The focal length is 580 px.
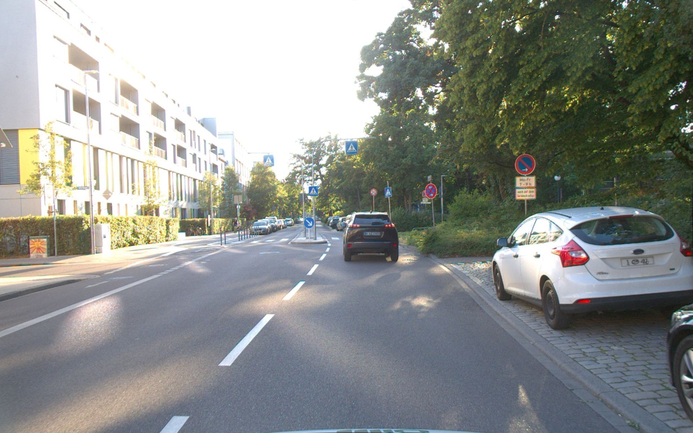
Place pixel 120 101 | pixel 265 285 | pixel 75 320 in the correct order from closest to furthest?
pixel 75 320
pixel 265 285
pixel 120 101

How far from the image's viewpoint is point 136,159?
2003 inches

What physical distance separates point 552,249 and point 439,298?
124 inches

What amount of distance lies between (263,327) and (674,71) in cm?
821

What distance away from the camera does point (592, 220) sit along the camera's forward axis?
7.33 m

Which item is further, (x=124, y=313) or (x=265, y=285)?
(x=265, y=285)

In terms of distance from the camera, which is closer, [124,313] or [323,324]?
[323,324]

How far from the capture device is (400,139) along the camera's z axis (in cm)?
5316

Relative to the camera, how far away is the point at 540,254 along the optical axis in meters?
8.09

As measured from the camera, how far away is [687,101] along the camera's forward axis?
34.3 ft

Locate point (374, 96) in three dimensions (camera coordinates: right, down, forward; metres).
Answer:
(1.03, -5.15, 26.92)

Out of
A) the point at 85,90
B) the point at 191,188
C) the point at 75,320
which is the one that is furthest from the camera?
the point at 191,188

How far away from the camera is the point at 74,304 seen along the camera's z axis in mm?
11249

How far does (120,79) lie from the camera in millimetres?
47125

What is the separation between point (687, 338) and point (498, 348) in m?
2.60

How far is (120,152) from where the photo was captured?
46.4 metres

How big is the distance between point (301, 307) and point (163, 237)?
36.3 metres

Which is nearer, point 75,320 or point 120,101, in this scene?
point 75,320

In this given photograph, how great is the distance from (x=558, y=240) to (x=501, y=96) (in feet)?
27.1

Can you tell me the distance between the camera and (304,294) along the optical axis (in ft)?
36.0

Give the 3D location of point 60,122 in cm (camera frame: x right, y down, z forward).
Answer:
(-1781, -524, 3556)

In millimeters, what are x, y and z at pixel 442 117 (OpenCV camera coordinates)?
(3470, -3515, 22439)

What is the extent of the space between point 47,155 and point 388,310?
26.1m
